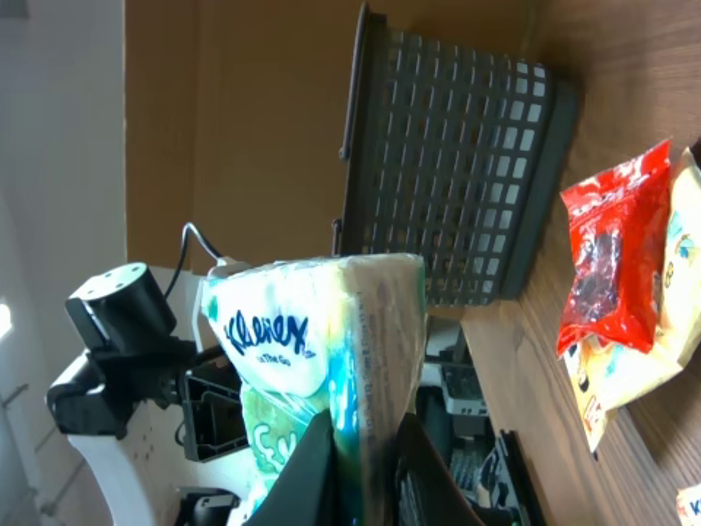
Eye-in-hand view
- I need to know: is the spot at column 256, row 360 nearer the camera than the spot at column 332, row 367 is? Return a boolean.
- false
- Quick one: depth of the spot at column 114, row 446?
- Around 437 millimetres.
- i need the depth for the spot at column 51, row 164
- That's 2251 millimetres.
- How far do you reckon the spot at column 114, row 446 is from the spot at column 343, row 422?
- About 439 millimetres.
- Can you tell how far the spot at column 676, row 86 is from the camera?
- About 376 millimetres from the camera.
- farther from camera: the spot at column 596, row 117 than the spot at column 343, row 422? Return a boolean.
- true
